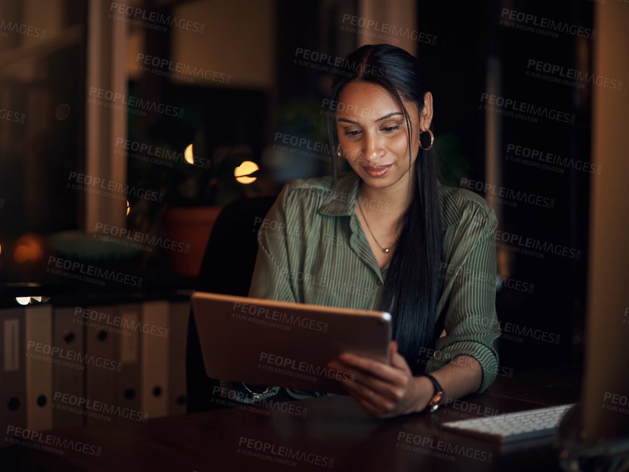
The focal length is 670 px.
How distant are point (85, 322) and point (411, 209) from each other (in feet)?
3.32

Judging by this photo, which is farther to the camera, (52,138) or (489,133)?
(489,133)

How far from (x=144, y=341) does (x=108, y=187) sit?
687mm

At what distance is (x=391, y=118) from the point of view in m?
1.65

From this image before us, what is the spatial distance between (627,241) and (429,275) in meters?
1.08

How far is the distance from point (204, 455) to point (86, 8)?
2048 mm

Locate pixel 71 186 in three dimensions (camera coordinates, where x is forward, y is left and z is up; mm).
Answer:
(2413, 875, 180)

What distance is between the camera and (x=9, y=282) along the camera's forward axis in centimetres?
222

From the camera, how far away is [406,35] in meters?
3.04

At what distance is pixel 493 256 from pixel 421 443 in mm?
795

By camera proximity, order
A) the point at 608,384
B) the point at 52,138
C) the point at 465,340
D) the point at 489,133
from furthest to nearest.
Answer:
the point at 489,133 > the point at 52,138 > the point at 465,340 > the point at 608,384

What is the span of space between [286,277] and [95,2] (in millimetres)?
1466

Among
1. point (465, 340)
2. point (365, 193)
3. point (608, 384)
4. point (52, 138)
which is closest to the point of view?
point (608, 384)

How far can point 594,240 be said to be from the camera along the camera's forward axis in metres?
0.53

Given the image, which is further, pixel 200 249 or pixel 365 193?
pixel 200 249

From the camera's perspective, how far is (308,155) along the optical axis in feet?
9.77

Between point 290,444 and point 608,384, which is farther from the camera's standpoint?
point 290,444

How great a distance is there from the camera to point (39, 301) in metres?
1.90

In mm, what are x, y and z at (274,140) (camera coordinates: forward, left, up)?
(2907, 172, 414)

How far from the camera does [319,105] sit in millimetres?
2801

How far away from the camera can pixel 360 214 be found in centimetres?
174

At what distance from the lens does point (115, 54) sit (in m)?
2.49

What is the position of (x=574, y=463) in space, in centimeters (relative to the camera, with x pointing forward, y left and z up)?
(64, -25, -22)
